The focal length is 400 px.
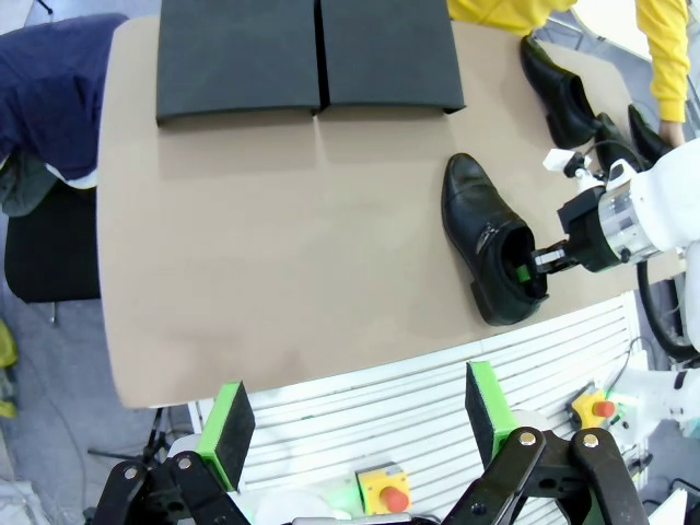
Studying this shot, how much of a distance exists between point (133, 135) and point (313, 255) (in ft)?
1.01

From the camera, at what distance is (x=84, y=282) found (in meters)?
0.85

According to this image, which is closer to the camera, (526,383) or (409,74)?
(409,74)

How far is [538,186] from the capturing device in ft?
2.13

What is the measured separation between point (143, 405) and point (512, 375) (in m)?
0.66

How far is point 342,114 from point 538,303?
391 mm

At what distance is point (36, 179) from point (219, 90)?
0.80 meters

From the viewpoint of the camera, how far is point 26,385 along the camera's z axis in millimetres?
1064

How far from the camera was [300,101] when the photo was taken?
477 millimetres

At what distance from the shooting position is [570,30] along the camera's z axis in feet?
7.00

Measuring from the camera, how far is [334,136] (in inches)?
21.86

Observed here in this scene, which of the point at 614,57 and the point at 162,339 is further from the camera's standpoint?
the point at 614,57

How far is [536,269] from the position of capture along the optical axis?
0.46 meters

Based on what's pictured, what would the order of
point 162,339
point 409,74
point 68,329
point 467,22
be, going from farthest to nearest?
point 68,329
point 467,22
point 409,74
point 162,339

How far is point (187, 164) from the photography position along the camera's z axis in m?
0.49

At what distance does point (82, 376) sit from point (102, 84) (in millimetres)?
989

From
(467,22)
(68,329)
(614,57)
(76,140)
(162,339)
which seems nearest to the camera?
(162,339)

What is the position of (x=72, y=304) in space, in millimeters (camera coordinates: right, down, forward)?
(-992, 126, 1165)

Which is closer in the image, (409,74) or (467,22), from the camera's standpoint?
(409,74)

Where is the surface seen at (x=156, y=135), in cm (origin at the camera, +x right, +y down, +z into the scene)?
(-27.0, -18.6, 48.4)

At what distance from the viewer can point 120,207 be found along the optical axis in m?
0.46

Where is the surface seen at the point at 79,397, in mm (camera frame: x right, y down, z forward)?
(-963, 454, 1119)

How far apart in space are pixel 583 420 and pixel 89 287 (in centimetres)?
121.0
